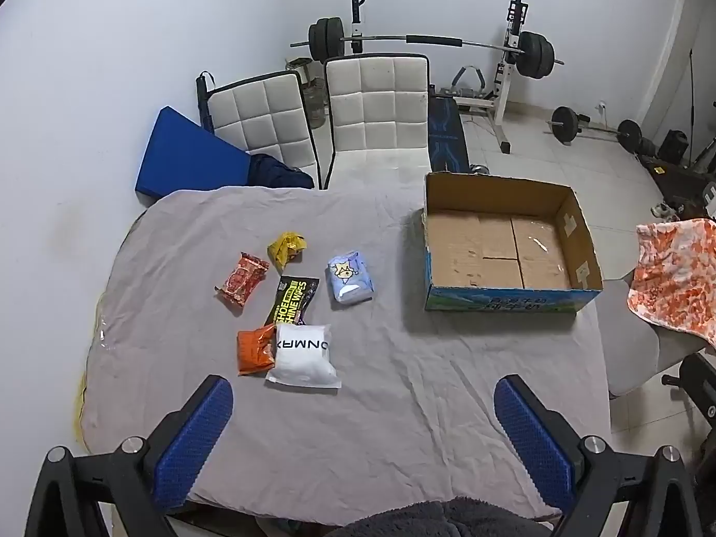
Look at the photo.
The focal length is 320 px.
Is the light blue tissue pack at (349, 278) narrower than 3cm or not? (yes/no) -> No.
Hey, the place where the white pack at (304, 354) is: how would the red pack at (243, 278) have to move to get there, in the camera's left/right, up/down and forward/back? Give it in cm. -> 14.3cm right, 12.3cm down, 10.6cm back.
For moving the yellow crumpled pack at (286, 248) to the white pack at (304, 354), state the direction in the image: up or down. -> Down.
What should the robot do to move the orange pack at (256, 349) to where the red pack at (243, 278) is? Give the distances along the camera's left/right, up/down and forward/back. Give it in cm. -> 5.5cm left, 12.2cm up, 8.6cm forward.
